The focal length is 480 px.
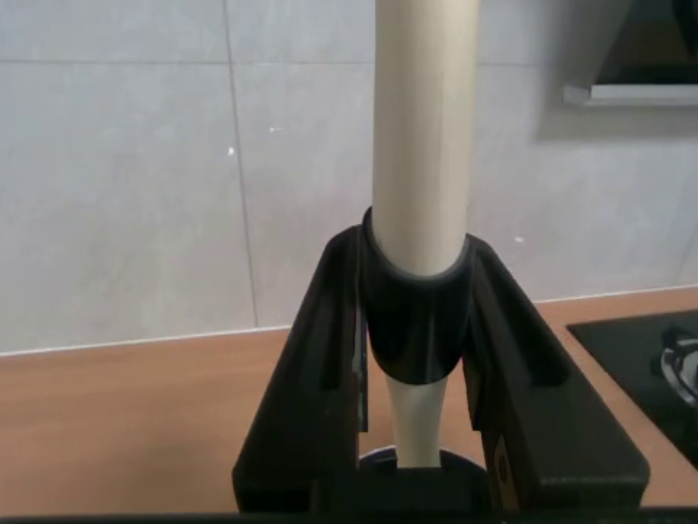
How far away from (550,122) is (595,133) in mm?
88

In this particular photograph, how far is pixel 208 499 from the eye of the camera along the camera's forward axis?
1.594 feet

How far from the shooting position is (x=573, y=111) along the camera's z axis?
691 millimetres

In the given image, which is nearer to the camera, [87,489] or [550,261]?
[87,489]

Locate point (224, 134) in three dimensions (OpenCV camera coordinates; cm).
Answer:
(-16.0, -16.4, 62.0)

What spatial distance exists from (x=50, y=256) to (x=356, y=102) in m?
0.47

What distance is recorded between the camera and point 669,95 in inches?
22.29

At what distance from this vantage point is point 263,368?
2.183ft

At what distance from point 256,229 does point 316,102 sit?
0.20 meters

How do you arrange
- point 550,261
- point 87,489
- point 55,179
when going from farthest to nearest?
point 550,261 → point 55,179 → point 87,489

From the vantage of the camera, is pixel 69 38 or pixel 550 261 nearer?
pixel 69 38

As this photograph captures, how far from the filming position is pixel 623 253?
86.7cm

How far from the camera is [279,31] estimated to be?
57.2 cm

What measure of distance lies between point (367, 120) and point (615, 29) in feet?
1.21

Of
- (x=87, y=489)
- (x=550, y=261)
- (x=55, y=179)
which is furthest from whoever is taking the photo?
(x=550, y=261)

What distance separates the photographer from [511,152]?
2.325 feet

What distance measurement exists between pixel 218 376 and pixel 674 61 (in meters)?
0.74

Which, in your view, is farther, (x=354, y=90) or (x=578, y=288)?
(x=578, y=288)

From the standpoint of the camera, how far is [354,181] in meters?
0.69

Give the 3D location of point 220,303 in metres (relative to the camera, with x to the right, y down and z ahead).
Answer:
(-0.201, 0.065, 0.751)

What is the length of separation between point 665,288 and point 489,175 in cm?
52.8

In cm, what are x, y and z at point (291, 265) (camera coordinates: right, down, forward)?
(-8.9, 0.6, 73.9)

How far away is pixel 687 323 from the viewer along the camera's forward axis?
0.79m
